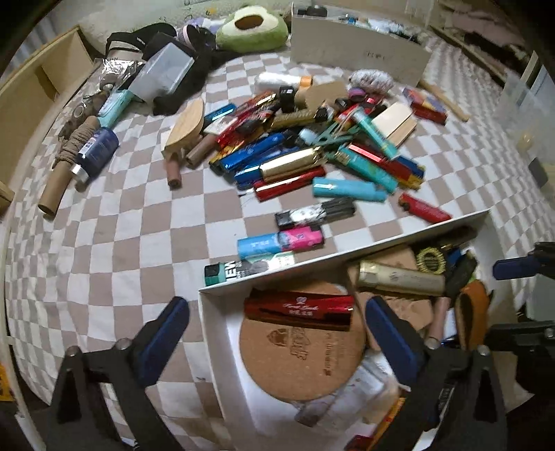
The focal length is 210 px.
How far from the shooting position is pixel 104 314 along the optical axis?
0.157 metres

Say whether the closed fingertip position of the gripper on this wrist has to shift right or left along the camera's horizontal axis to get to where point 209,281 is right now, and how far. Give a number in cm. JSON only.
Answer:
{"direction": "left", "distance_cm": 5.6}

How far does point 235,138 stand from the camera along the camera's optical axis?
231mm

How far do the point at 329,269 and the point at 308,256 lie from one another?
3.2 cm

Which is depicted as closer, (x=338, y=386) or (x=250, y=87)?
(x=338, y=386)

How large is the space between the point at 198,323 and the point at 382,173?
24.5 cm

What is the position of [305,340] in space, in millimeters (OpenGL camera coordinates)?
(21, -73, -138)

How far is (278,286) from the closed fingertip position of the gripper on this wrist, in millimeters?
28

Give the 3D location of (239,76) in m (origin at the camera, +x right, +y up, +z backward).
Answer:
(-0.069, 0.307, -0.317)

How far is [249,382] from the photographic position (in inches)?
5.93

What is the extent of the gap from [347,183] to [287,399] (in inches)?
8.05

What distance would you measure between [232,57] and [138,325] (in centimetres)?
53.3

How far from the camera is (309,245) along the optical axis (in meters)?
0.187

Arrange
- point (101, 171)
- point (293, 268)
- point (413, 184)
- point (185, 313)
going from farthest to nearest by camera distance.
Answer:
point (101, 171) > point (413, 184) > point (293, 268) > point (185, 313)

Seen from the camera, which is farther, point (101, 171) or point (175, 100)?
point (175, 100)

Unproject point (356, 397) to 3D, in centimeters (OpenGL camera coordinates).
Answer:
(7.0, -13.8, -13.7)

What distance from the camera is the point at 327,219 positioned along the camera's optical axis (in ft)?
0.660

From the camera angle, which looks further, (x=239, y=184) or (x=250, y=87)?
(x=250, y=87)

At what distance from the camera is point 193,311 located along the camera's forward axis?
17.0cm

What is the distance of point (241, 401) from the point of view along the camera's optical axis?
13.6 centimetres

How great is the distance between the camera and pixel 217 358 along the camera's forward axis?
0.127 meters

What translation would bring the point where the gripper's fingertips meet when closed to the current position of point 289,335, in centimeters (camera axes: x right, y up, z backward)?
(1.1, -3.6, -1.3)

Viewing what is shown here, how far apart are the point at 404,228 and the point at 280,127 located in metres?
0.184

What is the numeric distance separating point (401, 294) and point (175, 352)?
195 mm

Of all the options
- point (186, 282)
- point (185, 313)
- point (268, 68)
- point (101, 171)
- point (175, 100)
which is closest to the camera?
point (185, 313)

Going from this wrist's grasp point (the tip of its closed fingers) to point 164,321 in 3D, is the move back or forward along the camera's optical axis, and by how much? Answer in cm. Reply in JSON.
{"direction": "back", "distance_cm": 4.7}

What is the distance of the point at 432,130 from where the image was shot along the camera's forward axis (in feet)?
0.845
